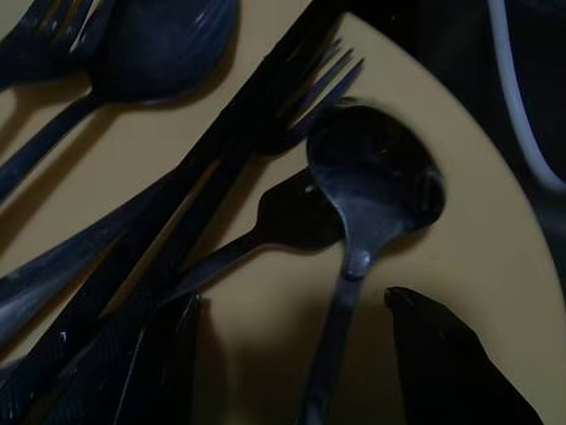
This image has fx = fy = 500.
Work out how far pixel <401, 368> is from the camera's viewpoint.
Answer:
~8.9 cm
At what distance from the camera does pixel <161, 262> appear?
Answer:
~9.8 cm
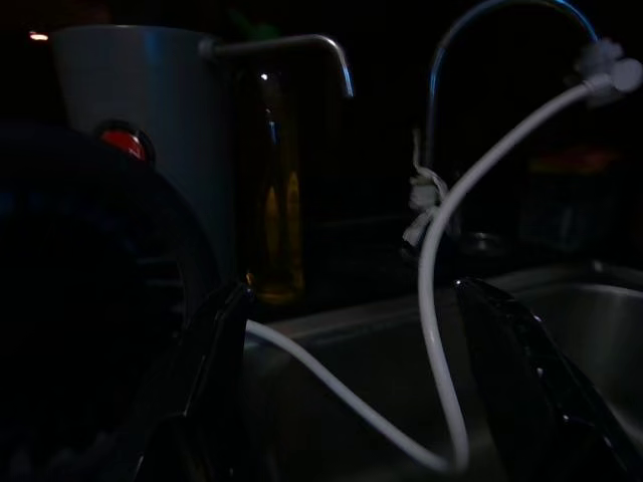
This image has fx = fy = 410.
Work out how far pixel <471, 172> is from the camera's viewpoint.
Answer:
~36.5 cm
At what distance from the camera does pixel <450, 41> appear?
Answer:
~41.0 cm
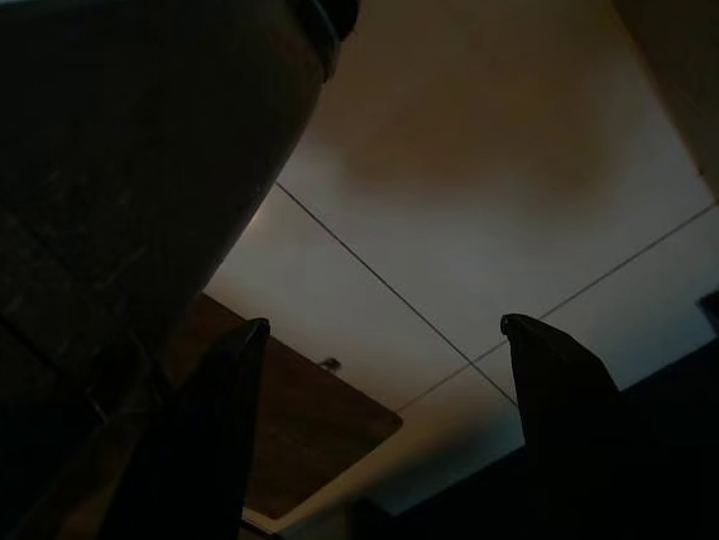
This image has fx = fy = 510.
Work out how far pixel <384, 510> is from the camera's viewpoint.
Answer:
~97.5 cm
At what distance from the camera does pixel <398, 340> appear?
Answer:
~76.4 cm
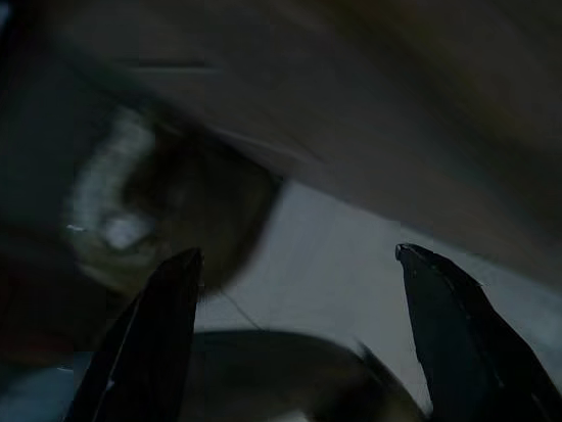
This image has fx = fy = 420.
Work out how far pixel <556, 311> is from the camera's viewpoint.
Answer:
~66.5 cm
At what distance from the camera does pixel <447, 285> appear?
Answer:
~9.0 cm
